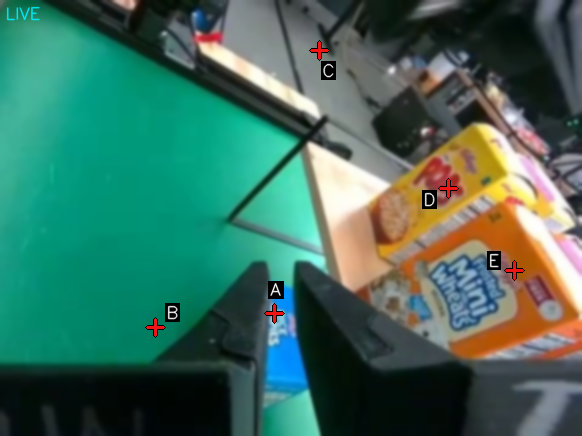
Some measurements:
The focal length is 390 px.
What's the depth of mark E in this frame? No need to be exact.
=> ~9 inches
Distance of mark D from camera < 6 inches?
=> no
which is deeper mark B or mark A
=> mark B
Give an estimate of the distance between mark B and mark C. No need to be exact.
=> ~168 inches
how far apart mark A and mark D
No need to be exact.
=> ~7 inches
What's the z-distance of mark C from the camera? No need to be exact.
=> ~163 inches
